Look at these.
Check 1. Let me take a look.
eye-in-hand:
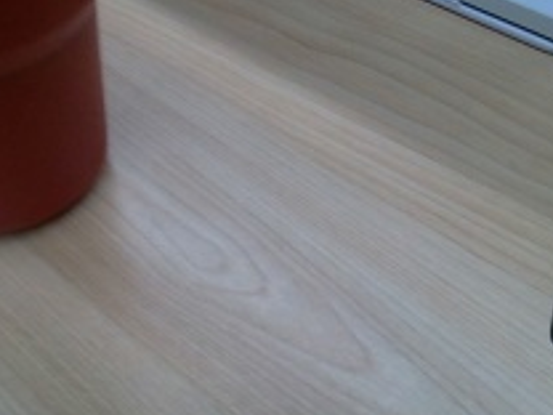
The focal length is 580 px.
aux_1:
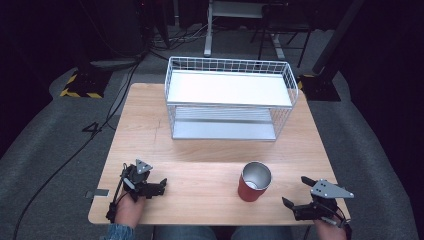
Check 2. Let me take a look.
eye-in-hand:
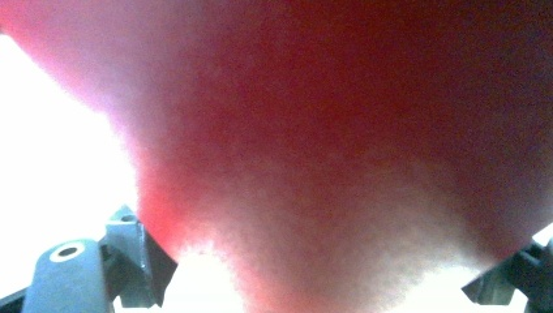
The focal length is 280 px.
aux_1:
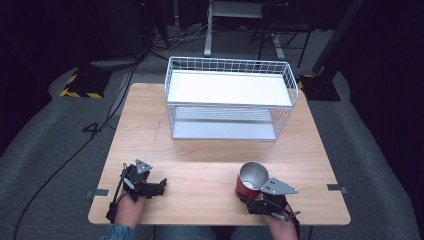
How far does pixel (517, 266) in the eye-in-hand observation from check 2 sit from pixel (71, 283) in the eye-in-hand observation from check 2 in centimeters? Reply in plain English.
10.3 cm
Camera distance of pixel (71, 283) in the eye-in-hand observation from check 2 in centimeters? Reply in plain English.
About 5.7 cm from the camera.
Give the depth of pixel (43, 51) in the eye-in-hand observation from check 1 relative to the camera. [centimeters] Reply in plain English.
13.1 cm from the camera.
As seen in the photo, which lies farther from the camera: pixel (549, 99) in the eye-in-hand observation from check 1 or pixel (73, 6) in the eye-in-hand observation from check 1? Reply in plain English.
Pixel (549, 99) in the eye-in-hand observation from check 1, it's more distant.
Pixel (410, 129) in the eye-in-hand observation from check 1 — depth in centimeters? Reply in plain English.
About 22.4 cm from the camera.
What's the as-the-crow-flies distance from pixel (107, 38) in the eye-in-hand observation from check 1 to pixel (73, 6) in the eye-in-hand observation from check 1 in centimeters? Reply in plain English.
11.1 cm
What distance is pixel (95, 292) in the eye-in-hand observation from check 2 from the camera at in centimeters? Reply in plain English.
Close to 5.5 cm.
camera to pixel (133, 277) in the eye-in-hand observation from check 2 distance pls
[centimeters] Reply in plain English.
The camera is 7.6 cm from pixel (133, 277) in the eye-in-hand observation from check 2.
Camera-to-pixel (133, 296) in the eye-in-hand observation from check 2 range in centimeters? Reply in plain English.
I'd say 7.9 cm.
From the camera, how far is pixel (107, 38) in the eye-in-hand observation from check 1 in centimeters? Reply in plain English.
23.5 cm from the camera.
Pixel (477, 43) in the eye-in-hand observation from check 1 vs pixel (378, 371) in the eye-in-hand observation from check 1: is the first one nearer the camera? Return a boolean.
False
